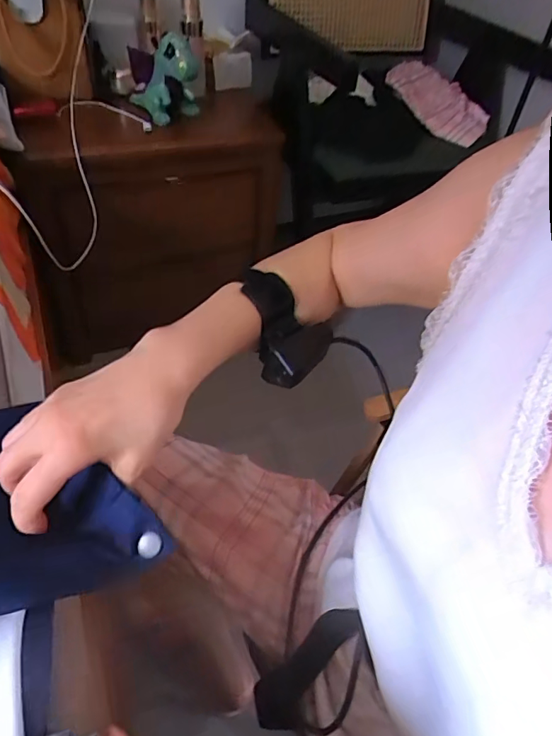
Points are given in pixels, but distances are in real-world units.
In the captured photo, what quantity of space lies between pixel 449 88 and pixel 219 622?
3.899 feet

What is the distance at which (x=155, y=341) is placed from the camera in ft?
1.149

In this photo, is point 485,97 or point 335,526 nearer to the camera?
point 335,526

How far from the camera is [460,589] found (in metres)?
0.246

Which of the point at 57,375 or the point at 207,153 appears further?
the point at 57,375

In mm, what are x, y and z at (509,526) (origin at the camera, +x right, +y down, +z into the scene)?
(106, 72, 223)

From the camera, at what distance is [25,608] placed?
0.280 m

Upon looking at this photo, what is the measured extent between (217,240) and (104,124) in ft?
0.938

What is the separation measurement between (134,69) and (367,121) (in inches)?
19.17

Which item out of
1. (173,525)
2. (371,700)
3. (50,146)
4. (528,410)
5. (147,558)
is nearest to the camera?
(528,410)

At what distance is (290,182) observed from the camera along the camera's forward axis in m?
0.990

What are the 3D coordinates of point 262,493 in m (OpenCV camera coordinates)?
(-0.014, 0.134, 0.525)

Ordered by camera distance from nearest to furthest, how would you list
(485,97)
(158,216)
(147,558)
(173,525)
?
(147,558) < (173,525) < (158,216) < (485,97)

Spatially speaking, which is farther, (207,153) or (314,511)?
(207,153)

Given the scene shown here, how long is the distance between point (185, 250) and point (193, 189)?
0.120 m

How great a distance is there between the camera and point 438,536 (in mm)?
257

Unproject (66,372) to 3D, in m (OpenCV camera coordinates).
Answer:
(-0.487, 0.011, 1.142)

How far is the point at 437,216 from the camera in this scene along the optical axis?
1.077 feet

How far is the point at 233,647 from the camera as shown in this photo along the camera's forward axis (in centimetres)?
68.2

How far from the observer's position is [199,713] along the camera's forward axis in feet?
2.187

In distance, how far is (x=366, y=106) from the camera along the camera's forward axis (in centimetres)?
108.6

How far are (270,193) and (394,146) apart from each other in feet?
0.946

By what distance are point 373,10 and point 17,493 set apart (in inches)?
50.28
